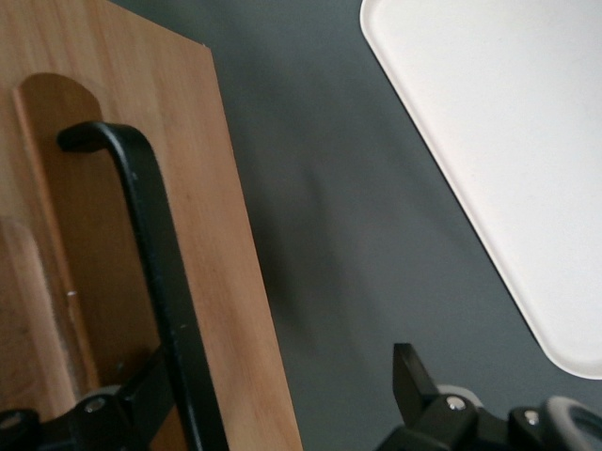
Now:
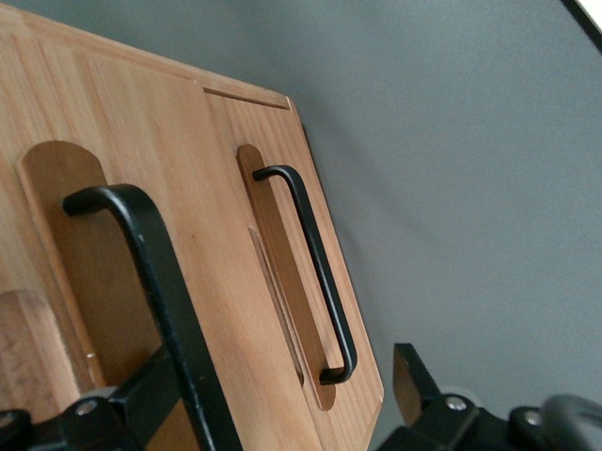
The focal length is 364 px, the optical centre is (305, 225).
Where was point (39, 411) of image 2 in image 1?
moved
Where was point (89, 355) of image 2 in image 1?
moved
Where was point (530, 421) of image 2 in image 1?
on the gripper
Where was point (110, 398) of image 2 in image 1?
on the gripper
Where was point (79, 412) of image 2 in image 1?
on the gripper
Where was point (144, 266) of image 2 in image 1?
on the gripper
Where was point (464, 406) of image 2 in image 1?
on the gripper
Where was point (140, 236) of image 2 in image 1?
on the gripper
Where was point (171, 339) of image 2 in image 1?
on the gripper
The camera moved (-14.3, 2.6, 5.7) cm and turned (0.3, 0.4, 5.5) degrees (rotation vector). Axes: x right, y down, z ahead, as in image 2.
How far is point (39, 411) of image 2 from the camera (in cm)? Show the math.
Match in image 1: it moved, so can't triangulate
Depth ≈ 10.9 cm
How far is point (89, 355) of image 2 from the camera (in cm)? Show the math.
Match in image 1: it moved, so can't triangulate
Depth ≈ 12.1 cm
